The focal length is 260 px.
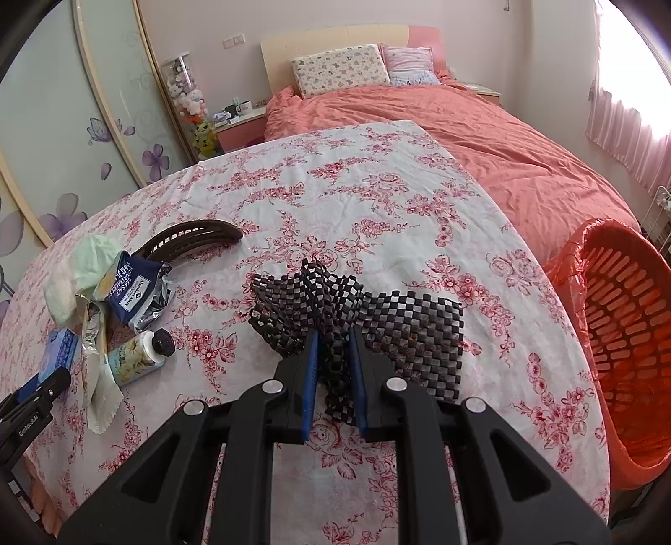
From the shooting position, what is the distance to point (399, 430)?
62 mm

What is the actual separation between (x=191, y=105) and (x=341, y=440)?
220.2 centimetres

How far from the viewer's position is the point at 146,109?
119.2cm

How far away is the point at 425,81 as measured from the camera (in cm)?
145.4

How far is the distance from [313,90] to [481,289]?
6.076ft

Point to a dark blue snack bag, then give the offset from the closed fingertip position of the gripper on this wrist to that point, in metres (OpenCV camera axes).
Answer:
(134, 289), offset (-0.147, -0.025, 0.017)

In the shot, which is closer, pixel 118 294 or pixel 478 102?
pixel 118 294

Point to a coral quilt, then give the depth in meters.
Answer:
(482, 147), 0.770 meters

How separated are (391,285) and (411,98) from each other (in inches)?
62.56

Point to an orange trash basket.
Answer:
(625,331)

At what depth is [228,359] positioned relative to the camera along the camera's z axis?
0.430ft

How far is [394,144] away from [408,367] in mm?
250

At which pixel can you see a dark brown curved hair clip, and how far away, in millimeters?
(193, 237), 179 millimeters

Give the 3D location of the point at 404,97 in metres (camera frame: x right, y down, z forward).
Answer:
(0.435, -1.098, 1.293)

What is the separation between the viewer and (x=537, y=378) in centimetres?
9.5

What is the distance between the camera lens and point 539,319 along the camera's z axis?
4.53 inches

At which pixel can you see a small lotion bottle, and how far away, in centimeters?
(141, 356), 11.6 centimeters

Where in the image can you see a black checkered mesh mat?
(378, 310)

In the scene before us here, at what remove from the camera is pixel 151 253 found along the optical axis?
16.9 centimetres

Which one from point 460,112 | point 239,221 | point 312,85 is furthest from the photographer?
point 312,85

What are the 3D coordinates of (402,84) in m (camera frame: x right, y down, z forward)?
(0.492, -1.376, 1.471)

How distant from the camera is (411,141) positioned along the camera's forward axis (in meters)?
0.269

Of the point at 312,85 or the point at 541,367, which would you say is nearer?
the point at 541,367
